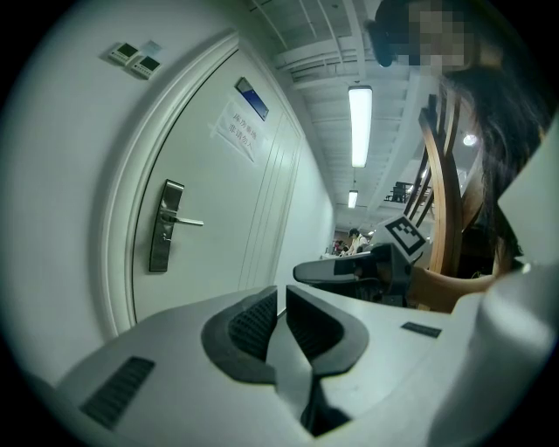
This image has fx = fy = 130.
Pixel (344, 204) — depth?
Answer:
approximately 384.7 cm
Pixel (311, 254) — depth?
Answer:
approximately 220.5 cm
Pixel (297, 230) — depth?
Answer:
approximately 148.5 cm
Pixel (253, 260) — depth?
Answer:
approximately 85.6 cm
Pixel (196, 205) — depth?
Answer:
approximately 48.2 cm
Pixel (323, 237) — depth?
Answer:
approximately 285.8 cm
